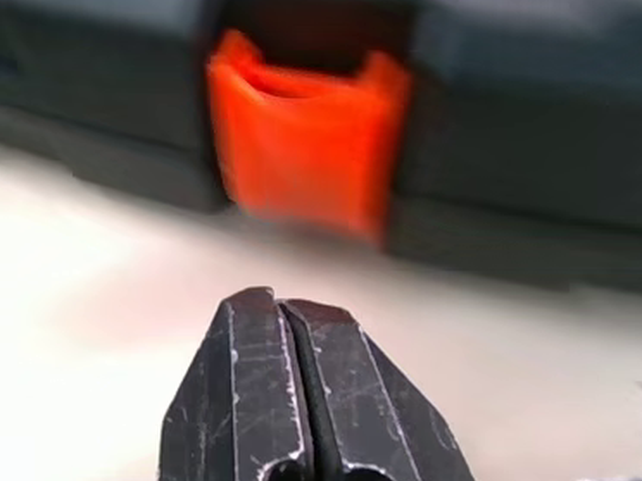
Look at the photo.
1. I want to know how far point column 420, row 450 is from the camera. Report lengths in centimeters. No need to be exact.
7 cm
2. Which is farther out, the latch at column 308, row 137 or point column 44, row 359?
point column 44, row 359
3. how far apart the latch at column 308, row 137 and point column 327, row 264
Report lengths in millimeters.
43 mm
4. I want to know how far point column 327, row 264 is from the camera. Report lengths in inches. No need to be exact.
6 in
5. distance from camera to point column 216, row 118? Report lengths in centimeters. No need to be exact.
12 cm
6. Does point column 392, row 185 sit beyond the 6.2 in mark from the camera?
no
